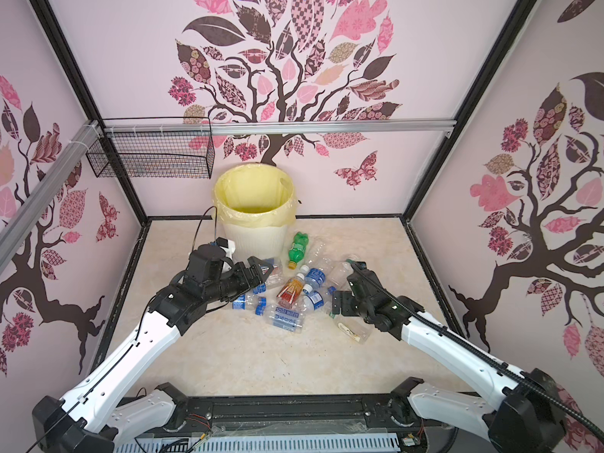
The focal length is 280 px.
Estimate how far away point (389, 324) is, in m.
0.574
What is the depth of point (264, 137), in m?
1.002
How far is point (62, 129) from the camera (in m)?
0.767
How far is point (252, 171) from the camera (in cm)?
100.2
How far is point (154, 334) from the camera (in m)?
0.463
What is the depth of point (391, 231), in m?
1.196
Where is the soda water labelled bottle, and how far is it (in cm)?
(287, 319), 87.4 cm
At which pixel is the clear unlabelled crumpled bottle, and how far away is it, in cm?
(318, 253), 105.2 cm
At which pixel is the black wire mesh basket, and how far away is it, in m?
(101, 169), 0.900 m
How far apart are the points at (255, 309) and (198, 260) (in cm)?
44.7
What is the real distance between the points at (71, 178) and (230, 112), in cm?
52.6
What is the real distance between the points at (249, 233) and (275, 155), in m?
0.326
